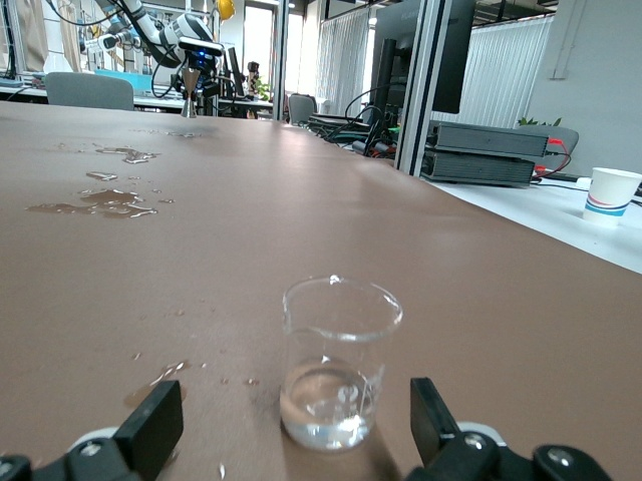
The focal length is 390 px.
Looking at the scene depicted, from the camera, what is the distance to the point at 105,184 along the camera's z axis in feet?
1.676

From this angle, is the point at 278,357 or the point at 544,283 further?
the point at 544,283

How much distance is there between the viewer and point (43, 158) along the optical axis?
614 millimetres

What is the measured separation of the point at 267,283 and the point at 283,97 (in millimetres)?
1616

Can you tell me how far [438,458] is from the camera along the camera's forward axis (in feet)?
0.315

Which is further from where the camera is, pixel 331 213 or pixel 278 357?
pixel 331 213

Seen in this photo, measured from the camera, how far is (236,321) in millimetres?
250

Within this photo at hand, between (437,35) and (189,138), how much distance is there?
0.636 metres

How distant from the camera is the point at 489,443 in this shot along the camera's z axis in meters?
0.101

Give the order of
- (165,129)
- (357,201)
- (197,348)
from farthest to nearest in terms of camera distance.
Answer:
(165,129) → (357,201) → (197,348)

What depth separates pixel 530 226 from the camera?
0.570 m

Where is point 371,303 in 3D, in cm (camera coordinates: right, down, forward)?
(3.6, 4.5, 28.9)

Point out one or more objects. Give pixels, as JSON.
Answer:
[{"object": "small glass beaker", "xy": [338, 362]}]

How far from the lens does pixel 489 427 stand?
0.182m

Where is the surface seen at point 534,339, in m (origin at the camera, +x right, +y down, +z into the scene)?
(0.145, 0.067, 0.264)

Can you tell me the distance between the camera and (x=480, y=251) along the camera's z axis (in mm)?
418

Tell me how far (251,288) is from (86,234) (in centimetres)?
17.8

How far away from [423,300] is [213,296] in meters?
0.159
